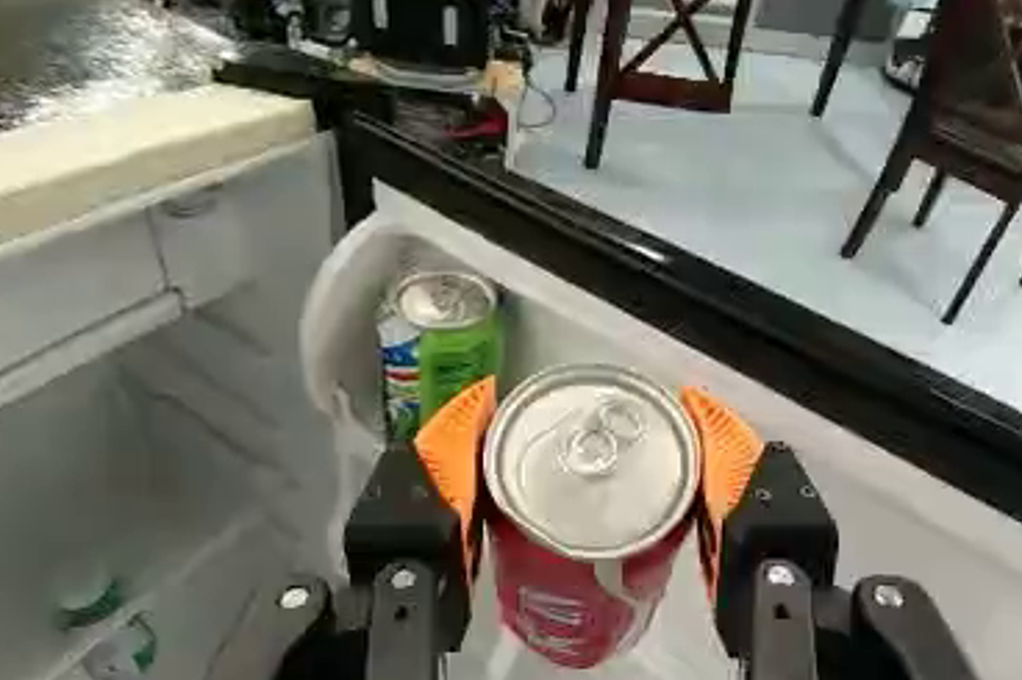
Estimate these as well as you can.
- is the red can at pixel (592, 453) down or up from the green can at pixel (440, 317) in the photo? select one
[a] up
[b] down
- b
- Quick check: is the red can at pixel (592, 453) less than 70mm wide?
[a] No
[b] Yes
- b
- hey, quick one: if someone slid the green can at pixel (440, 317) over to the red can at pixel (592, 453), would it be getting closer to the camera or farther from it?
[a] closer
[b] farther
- a
